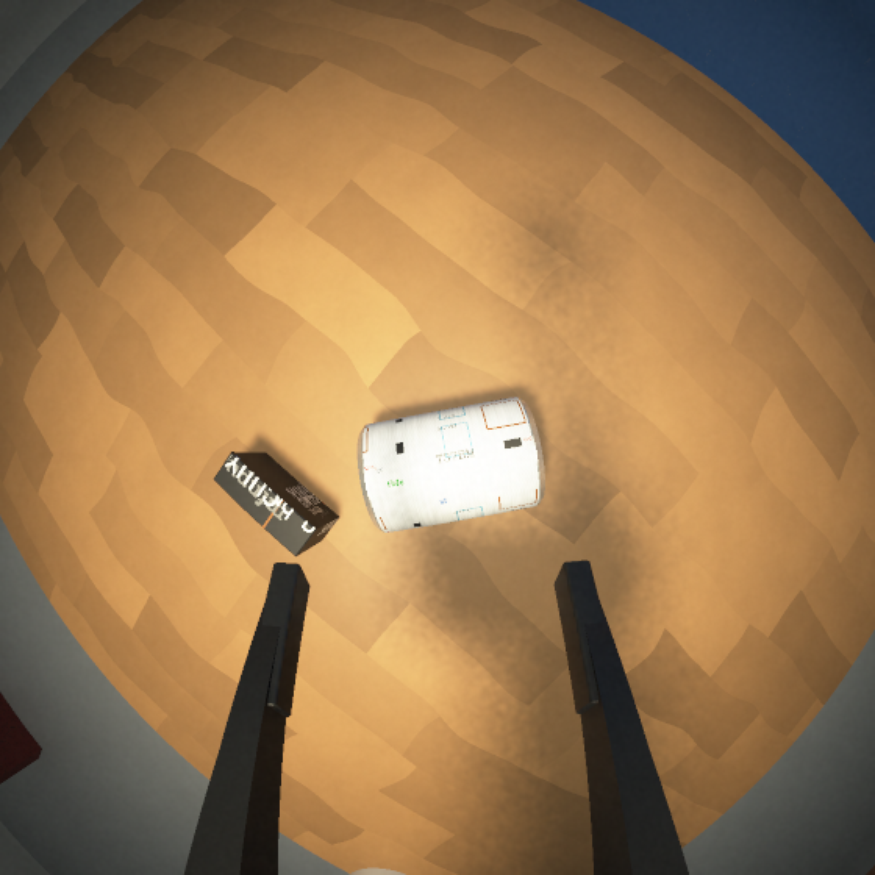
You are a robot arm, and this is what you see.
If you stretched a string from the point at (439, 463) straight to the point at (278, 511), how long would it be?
11.3 cm

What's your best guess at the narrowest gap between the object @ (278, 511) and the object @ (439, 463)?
3.8 cm

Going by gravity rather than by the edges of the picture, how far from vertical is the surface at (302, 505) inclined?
1 degree

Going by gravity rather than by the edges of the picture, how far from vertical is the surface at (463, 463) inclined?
89 degrees

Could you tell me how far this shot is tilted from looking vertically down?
4 degrees

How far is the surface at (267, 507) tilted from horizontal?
0 degrees

